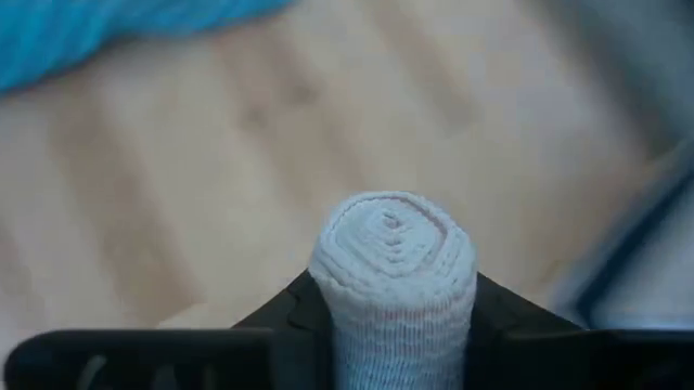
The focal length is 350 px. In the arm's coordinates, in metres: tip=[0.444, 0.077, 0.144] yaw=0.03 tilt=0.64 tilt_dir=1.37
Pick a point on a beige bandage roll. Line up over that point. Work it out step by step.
Beige bandage roll: pixel (393, 244)
Going straight down, the gripper lands at: (382, 257)
Gap right in the image ≈ -0.004 m
Gap up in the image ≈ 0.000 m
Image right, in the arm's axes = (cos(yaw), sin(yaw)) = (cos(0.03), sin(0.03)) = (1.000, 0.030)
Image up, in the arm's axes = (-sin(yaw), cos(yaw)) = (-0.030, 1.000)
Move = gap right * image right + gap up * image up = -0.004 * (1.000, 0.030) + 0.000 * (-0.030, 1.000) = (-0.004, 0.000) m
Goal = tip + move = (0.444, 0.077) + (-0.004, 0.000) = (0.440, 0.077) m
Length of the move = sqrt((-0.004)^2 + 0.000^2) = 0.004 m
Lined up already (within 0.02 m)? 0.004 < 0.02, so yes
